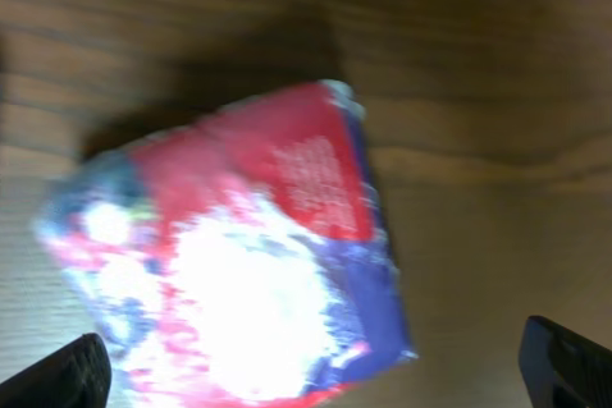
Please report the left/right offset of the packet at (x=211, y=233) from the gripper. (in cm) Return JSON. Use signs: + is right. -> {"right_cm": -3.3}
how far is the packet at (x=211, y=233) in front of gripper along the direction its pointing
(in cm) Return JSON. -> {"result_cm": 5.8}
